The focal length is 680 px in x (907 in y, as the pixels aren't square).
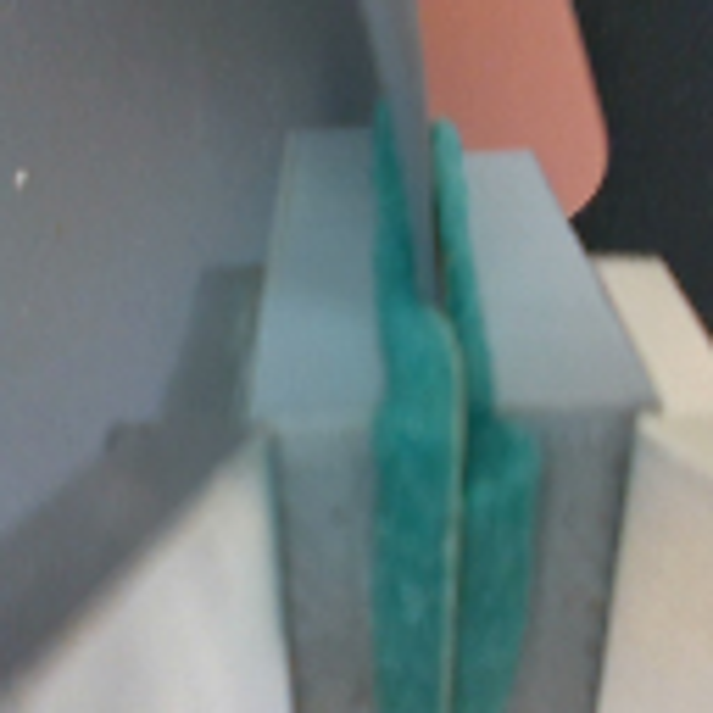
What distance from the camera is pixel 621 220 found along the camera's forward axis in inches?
7.50

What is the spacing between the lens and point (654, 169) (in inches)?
7.33

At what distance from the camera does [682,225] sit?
0.191 m

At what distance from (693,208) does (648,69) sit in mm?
33

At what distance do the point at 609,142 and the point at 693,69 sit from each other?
0.079 feet

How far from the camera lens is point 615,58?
0.580 ft

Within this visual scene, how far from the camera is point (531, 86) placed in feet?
0.523

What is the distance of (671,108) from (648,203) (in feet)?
0.063

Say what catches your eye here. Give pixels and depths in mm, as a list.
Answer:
- stove [515,97]: 160 mm

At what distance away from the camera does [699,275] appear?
196 mm

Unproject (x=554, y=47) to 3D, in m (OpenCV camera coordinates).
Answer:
(0.046, -0.054, 0.157)

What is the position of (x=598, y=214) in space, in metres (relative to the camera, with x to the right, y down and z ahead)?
(0.068, -0.031, 0.190)

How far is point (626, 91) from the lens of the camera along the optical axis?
179 millimetres

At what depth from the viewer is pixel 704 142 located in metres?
0.184
